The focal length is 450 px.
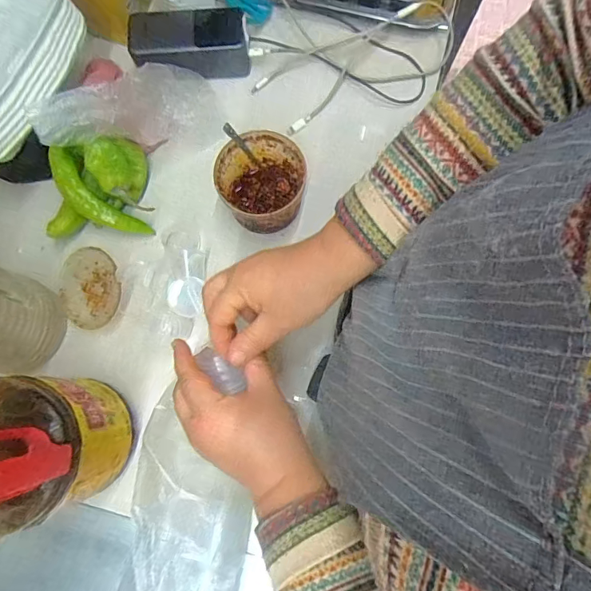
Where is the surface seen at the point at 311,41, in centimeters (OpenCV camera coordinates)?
(1.9, -30.1, 53.0)

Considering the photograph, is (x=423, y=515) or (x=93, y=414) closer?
(x=423, y=515)

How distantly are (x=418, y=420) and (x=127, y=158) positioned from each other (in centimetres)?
40.4

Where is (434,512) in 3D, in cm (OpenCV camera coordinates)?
(5.6, 8.7, 18.0)

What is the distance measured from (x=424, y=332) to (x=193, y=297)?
0.26 m

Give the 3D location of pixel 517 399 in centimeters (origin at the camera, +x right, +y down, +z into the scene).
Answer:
(8.1, 3.8, 16.4)

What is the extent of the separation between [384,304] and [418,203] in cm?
6.9

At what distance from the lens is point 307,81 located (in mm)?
530

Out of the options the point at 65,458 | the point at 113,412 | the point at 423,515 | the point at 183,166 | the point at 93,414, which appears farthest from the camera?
the point at 183,166

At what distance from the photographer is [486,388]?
0.17 m

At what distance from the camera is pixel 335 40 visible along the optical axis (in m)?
0.53

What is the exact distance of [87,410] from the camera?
0.36 metres

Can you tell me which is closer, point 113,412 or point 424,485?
point 424,485

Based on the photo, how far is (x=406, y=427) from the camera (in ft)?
0.68

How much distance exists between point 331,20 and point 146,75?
238mm

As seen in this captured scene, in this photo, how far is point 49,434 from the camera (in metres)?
0.31

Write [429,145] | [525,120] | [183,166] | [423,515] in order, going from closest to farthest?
[423,515], [525,120], [429,145], [183,166]

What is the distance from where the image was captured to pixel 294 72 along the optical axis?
0.53 meters

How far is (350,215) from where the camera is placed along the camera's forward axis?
0.992 ft

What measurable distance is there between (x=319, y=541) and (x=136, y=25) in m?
0.53

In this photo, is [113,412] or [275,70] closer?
[113,412]

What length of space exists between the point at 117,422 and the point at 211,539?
13.1cm

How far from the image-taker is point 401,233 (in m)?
0.29
